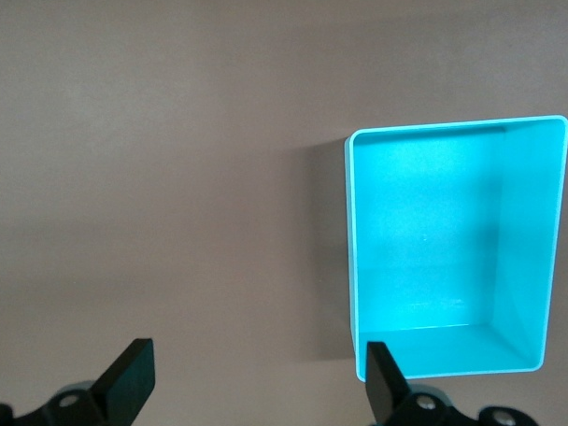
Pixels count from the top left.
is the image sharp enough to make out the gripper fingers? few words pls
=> Yes, reasonably sharp
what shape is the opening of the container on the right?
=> It's a rectangle with rounded corners.
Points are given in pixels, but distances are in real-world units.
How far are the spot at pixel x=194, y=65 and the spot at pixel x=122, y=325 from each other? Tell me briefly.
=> Roughly 403mm in a straight line.
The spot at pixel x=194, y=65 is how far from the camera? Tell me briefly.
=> Depth: 479mm.
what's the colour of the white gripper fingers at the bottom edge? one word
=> Black
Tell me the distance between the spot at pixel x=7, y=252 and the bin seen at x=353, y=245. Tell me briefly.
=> Roughly 506mm in a straight line.
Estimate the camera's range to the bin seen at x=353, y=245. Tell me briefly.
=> About 436mm from the camera.
